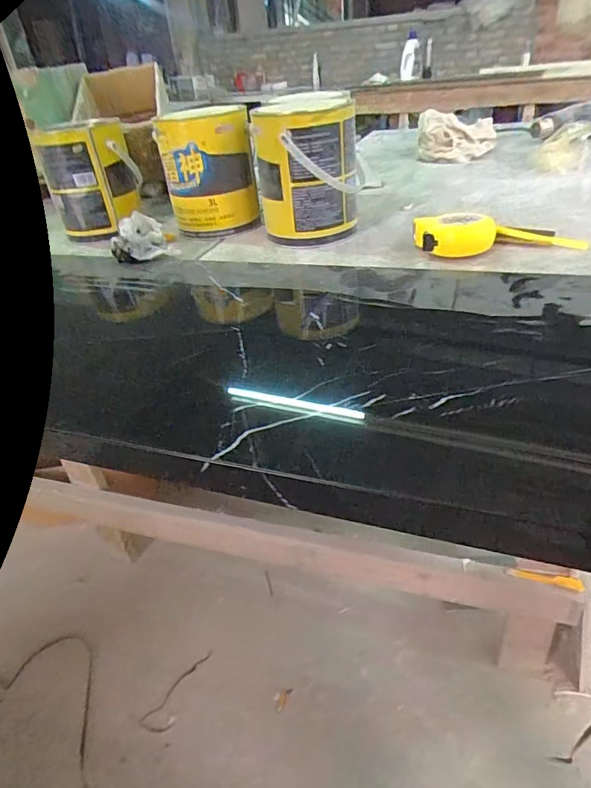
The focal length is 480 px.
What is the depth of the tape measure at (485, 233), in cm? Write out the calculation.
Edges: (413, 242), (587, 242)
True size ≈ 21.9 cm
Size in the image = 587 - 413 = 174 px
Depth = focal length * true size / size in the image = 480 * 21.9 / 174 = 60.4 cm
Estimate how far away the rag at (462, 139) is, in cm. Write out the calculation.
Edges: (417, 136), (497, 136)
True size ≈ 17.8 cm
Size in the image = 497 - 417 = 80 px
Depth = focal length * true size / size in the image = 480 * 17.8 / 80 = 106.8 cm
